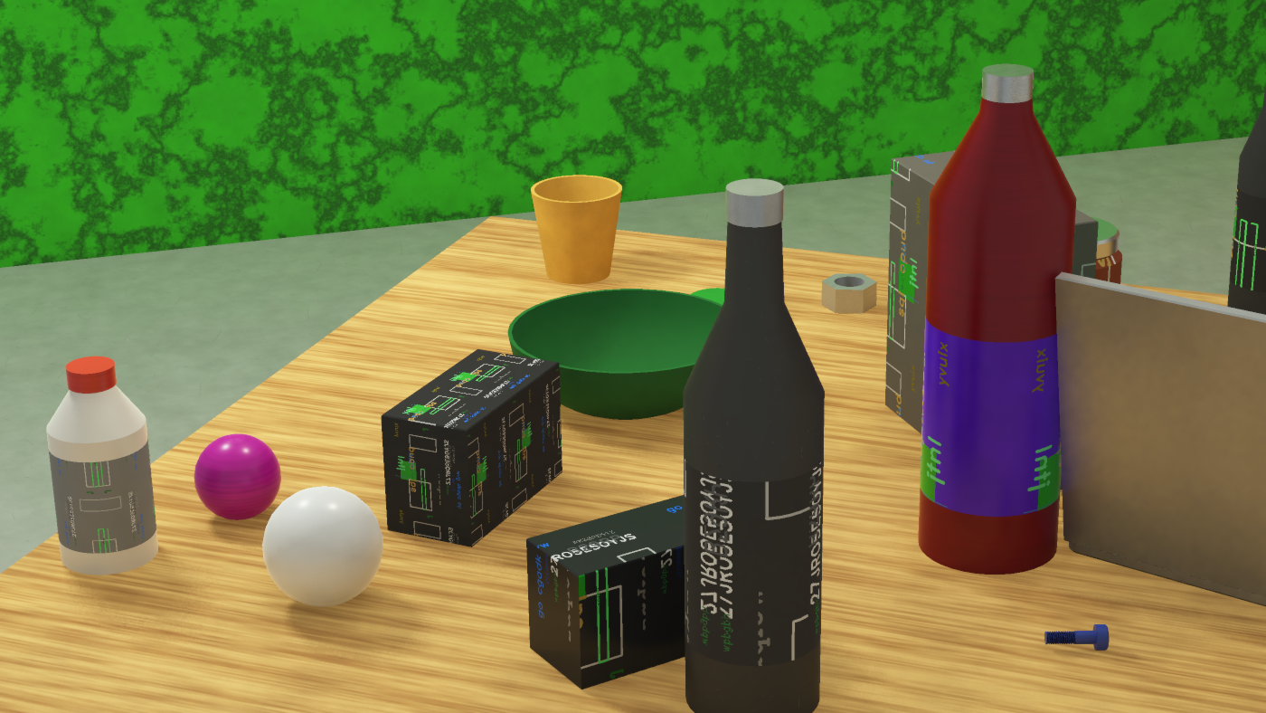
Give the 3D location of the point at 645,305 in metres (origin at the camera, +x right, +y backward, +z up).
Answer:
(0.009, -1.820, 0.039)

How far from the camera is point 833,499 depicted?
1.597 metres

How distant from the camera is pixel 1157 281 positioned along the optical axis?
4.335m

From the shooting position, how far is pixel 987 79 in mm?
1411

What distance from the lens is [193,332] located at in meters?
4.166

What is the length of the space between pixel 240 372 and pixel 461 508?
99.24 inches

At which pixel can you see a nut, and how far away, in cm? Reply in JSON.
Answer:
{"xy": [849, 293], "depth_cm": 191.8}

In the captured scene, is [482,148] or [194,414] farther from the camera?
[482,148]

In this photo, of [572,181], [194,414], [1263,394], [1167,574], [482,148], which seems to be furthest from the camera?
[482,148]

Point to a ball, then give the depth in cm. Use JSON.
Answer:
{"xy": [323, 546], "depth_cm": 142.1}

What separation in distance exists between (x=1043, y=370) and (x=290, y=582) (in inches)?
18.56

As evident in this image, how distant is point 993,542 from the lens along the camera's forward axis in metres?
1.481

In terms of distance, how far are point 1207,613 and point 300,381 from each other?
71.4 cm

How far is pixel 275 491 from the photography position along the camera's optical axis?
156.8 centimetres

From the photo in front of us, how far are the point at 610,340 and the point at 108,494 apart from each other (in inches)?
18.18

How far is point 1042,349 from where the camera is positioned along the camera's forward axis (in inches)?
56.71

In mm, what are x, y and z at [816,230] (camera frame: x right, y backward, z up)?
(355, -4637, 245)

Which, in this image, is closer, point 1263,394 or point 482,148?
point 1263,394

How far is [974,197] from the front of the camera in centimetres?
141.2
